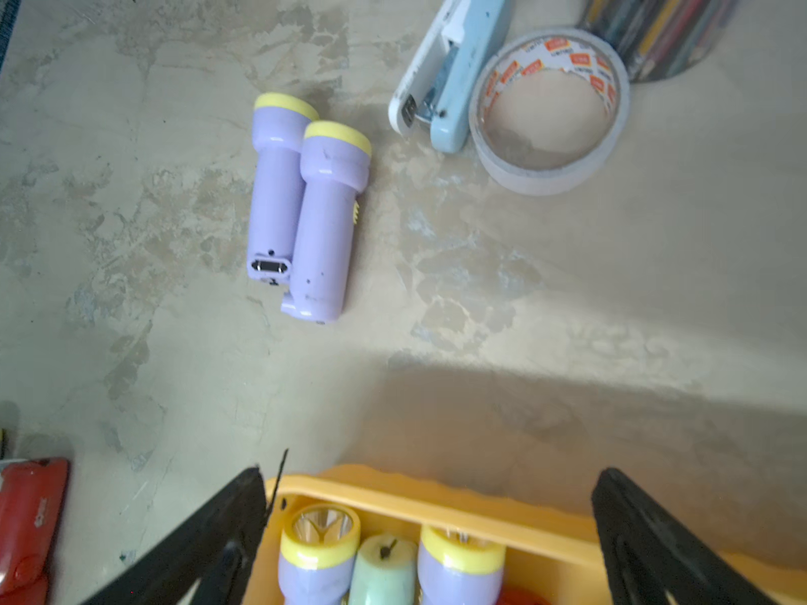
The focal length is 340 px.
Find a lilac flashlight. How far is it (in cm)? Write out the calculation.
Position in the image: (283, 114)
Opposite edges: (256, 279), (289, 95)
Size in the image = sqrt((289 - 256)**2 + (279 - 95)**2) = 187 px
Real size ~ 11.9 cm
Distance = focal length * real size / size in the image = 340 * 11.9 / 187 = 21.6 cm
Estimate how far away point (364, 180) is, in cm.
23.7
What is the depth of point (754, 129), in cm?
19.4
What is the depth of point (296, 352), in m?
0.258
